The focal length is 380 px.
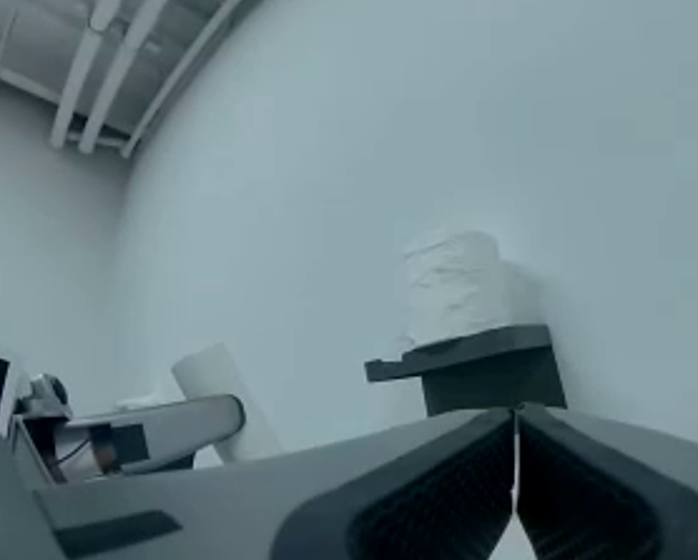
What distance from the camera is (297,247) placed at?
715mm

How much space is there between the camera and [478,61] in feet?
1.524

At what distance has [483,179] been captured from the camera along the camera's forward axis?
1.413 feet

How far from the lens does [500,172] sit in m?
0.412

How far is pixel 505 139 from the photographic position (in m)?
0.412

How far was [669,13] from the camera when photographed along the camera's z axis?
0.256 meters

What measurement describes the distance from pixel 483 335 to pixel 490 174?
8.84 inches

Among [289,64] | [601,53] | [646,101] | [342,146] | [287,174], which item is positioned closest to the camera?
[646,101]

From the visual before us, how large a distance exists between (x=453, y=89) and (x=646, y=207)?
0.333m

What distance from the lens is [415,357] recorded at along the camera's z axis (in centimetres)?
34.4

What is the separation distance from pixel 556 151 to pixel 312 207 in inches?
17.69

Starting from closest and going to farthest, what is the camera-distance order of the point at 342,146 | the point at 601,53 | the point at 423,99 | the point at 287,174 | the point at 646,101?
the point at 646,101 < the point at 601,53 < the point at 423,99 < the point at 342,146 < the point at 287,174

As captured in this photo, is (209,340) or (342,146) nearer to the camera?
(342,146)

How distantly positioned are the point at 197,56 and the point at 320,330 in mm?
1677

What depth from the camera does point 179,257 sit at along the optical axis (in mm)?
1229

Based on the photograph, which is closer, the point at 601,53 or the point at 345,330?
the point at 601,53

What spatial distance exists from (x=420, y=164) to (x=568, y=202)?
9.15 inches

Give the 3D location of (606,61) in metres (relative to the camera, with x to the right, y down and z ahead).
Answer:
(0.276, -0.253, 0.317)

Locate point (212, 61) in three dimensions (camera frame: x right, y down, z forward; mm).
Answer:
(-654, -896, 1582)

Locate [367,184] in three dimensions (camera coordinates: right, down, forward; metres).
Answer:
(0.025, -0.147, 0.595)

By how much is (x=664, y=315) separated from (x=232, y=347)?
0.795 metres

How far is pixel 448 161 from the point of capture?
1.566 feet

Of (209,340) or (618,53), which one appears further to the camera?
(209,340)
